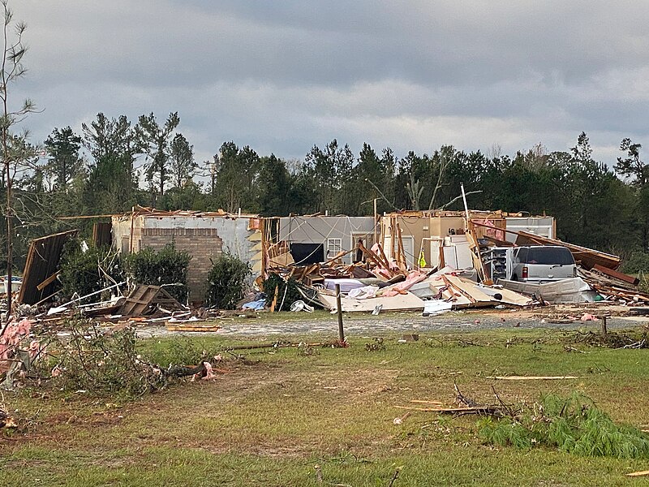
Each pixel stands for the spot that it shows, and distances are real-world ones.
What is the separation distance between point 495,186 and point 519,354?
3954 centimetres

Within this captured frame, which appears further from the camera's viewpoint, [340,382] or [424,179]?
[424,179]

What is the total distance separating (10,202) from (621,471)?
1081 centimetres

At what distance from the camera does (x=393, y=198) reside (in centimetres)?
5712

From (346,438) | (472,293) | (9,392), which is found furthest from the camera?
(472,293)

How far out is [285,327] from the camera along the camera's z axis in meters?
20.5

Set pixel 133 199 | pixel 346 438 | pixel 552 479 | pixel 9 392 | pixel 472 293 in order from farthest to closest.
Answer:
pixel 133 199 → pixel 472 293 → pixel 9 392 → pixel 346 438 → pixel 552 479

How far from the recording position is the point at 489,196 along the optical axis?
5278 cm

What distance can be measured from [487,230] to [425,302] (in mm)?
10967

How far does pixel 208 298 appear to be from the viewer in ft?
87.9

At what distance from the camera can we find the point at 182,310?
2433 centimetres

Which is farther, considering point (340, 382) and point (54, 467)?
point (340, 382)

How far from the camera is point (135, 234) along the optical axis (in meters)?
28.4

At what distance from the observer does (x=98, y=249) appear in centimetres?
2717

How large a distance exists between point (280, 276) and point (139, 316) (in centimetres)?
528

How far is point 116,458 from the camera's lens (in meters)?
7.36

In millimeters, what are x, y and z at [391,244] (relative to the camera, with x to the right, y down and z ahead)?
(3153, 57, 37594)

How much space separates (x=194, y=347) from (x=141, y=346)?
1.86 meters

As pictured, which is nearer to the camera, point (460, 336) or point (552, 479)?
point (552, 479)

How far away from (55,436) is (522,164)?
51.8 metres

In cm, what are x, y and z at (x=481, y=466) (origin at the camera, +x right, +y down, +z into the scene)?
(136, 193, 693)

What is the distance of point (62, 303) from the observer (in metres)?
26.3

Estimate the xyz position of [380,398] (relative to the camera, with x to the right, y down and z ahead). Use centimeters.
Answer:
(72, 200, 1027)
